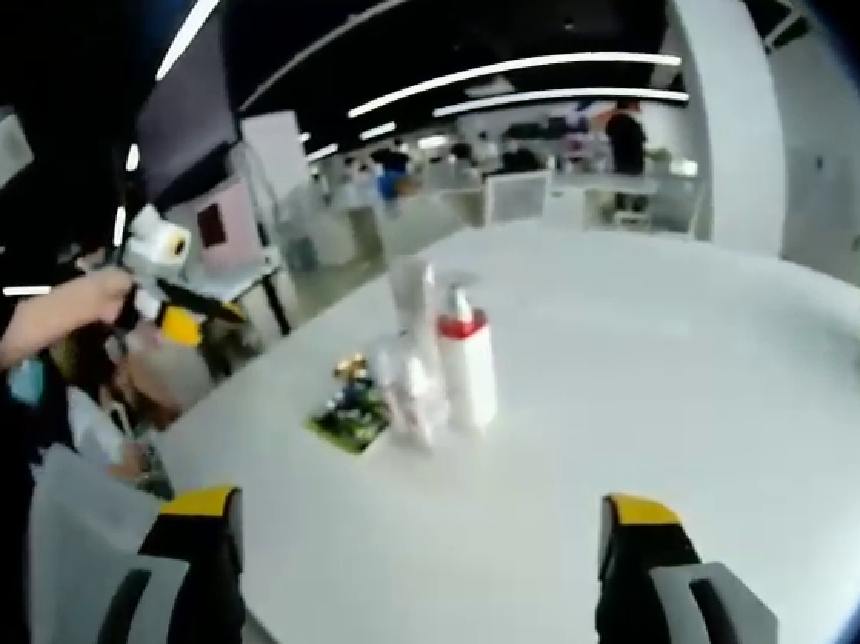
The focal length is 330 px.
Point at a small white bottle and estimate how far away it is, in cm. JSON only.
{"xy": [463, 326], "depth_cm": 27.9}
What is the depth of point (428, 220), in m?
2.717
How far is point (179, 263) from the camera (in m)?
0.320
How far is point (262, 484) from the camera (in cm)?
32.6
